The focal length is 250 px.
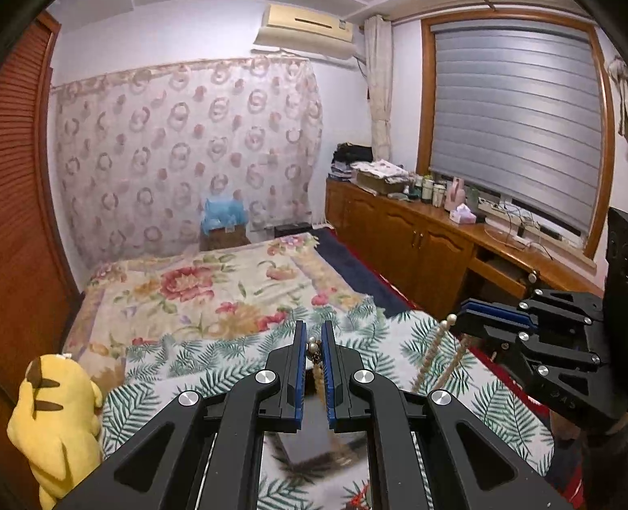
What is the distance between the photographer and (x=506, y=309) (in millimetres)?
128

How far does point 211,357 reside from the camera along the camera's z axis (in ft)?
2.233

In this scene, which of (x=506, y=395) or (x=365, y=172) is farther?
(x=365, y=172)

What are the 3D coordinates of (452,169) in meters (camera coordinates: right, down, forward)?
(1.064, -0.671, 1.634)

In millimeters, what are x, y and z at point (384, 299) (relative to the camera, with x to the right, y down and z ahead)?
(304, 188, 1030)

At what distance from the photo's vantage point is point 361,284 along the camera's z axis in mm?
1141

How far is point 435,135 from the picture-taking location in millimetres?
1674

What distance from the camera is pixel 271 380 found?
0.075 meters

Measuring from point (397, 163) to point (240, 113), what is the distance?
1.398m

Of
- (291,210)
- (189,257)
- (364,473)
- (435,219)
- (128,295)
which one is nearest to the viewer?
(364,473)

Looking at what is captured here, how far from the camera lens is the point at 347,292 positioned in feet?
3.556

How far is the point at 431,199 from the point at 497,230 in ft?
1.834

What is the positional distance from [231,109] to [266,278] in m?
1.426

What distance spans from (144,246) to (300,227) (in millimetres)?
1407

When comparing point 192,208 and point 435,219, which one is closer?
point 435,219

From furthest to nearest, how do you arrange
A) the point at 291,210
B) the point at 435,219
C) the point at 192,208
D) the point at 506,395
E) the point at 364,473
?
the point at 291,210 > the point at 192,208 > the point at 435,219 > the point at 506,395 > the point at 364,473

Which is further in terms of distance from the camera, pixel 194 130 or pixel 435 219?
pixel 194 130

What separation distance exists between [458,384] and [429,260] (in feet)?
3.960

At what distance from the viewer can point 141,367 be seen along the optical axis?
23.18 inches

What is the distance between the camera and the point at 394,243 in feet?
5.578

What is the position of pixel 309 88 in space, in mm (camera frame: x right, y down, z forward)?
(-41, -1466, 1832)

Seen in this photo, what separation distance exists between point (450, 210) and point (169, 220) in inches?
83.34

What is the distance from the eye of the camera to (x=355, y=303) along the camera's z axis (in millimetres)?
1007
